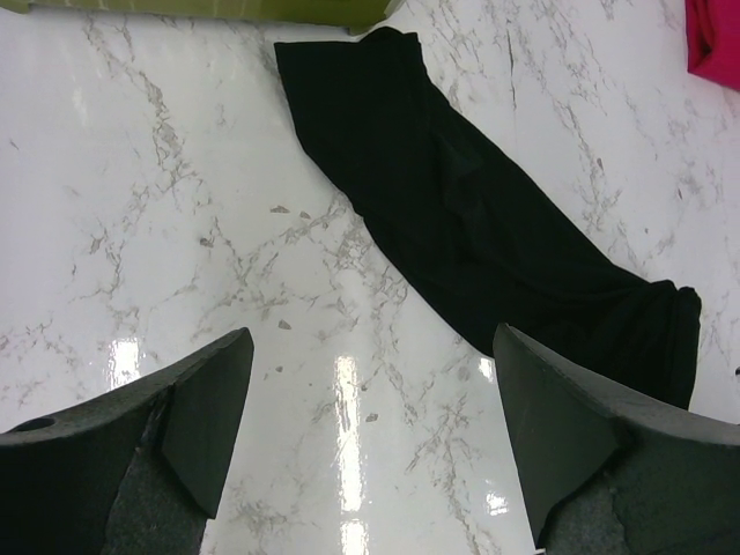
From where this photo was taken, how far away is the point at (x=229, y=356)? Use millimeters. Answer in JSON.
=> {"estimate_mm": 124}
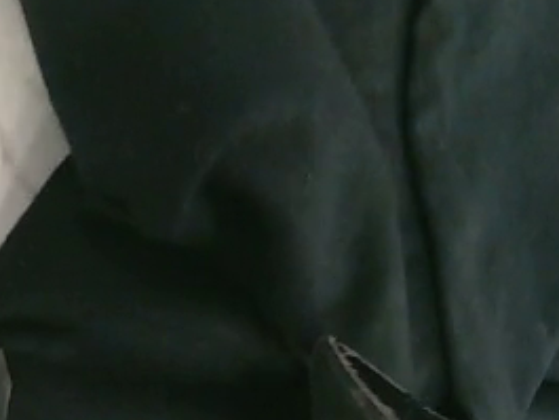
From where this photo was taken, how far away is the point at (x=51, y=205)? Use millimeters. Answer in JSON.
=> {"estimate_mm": 144}
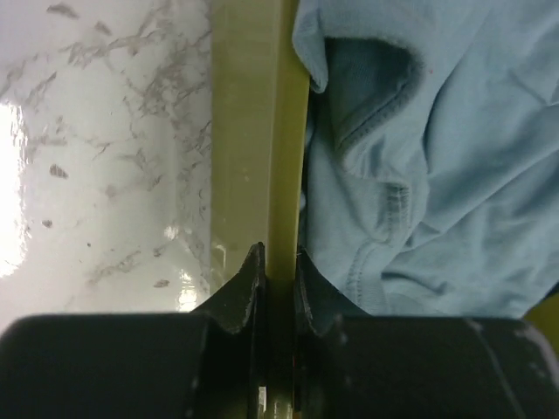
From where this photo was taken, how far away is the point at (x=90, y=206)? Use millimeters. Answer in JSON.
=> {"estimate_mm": 221}
